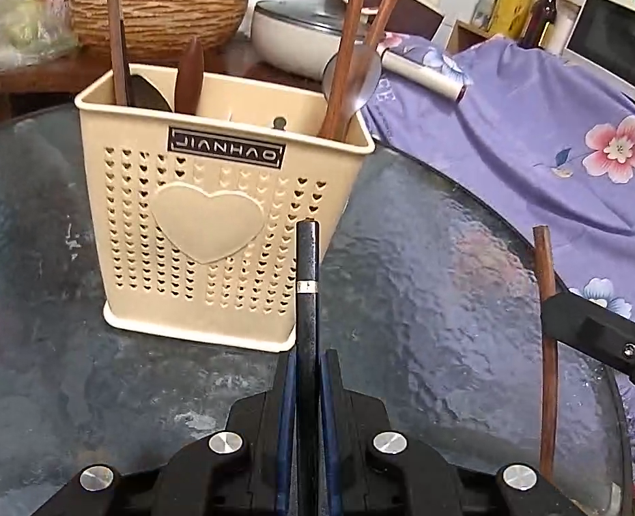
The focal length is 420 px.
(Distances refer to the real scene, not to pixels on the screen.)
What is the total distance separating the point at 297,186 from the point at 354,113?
0.056m

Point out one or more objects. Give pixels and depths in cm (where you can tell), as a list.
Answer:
- black chopstick [306,287]: 11.1 cm
- brown wooden chopstick [547,341]
- cream perforated utensil holder [222,198]: 19.6 cm
- woven basin [157,13]: 59.6 cm
- purple floral cloth [617,164]: 67.0 cm
- white pan [303,34]: 69.0 cm

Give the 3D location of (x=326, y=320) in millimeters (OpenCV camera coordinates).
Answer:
(7, 47, 315)

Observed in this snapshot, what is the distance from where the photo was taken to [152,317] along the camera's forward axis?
0.256 metres

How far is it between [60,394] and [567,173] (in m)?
0.886

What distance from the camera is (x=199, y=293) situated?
241 millimetres

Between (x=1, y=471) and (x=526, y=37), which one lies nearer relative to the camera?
(x=1, y=471)

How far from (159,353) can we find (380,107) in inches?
27.17

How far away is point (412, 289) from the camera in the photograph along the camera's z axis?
1.211 ft

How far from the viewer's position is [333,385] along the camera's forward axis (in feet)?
0.327

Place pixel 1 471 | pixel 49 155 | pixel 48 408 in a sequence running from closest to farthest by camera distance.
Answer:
1. pixel 1 471
2. pixel 48 408
3. pixel 49 155

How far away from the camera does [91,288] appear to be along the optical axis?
0.275 meters

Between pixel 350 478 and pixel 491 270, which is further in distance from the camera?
pixel 491 270

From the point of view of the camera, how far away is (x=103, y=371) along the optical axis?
0.755 feet

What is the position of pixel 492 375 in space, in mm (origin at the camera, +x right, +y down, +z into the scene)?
(143, 96, 313)

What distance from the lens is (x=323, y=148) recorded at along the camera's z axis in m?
0.181

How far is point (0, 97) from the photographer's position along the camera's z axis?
0.574 meters

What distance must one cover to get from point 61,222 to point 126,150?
19.4 centimetres
